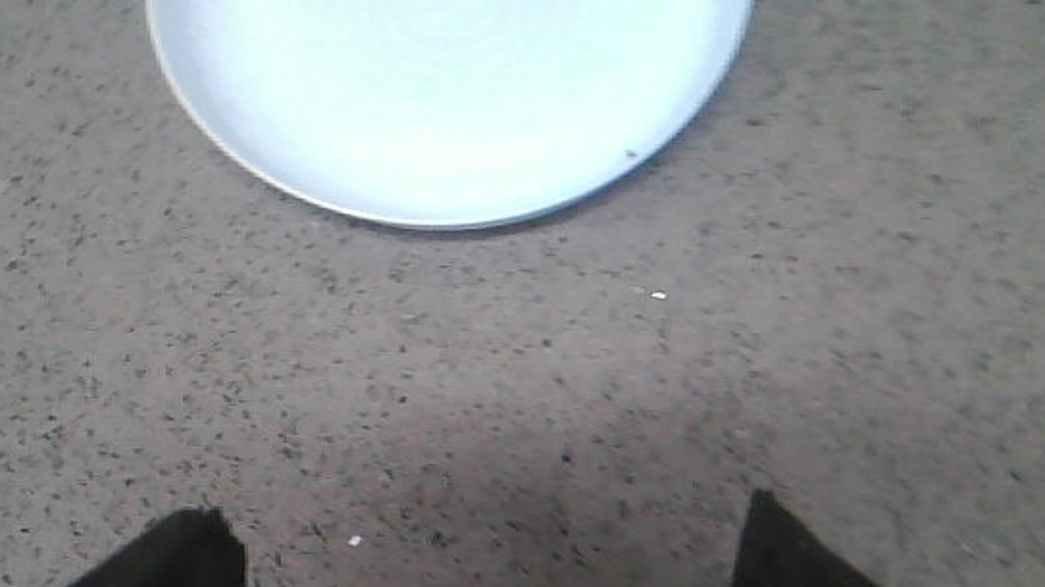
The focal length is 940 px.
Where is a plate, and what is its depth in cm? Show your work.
Location: (410, 87)
Edges: (172, 88), (714, 88)
Size in the image = 714 - 172 = 542 px
Physical size: about 15.9 cm
Distance = focal length * physical size / size in the image = 940 * 15.9 / 542 = 27.6 cm
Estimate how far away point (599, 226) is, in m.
0.280
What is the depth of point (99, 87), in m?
0.310
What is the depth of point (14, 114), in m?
0.308
